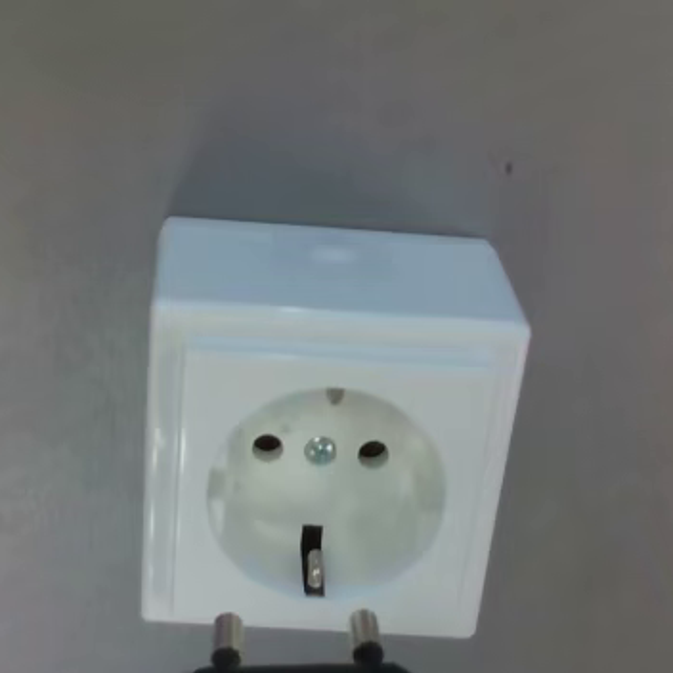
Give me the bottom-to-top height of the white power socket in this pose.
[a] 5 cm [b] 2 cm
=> [a] 5 cm
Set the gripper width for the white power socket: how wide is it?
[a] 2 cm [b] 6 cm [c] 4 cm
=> [b] 6 cm
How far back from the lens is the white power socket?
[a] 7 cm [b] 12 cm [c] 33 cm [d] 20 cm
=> [d] 20 cm
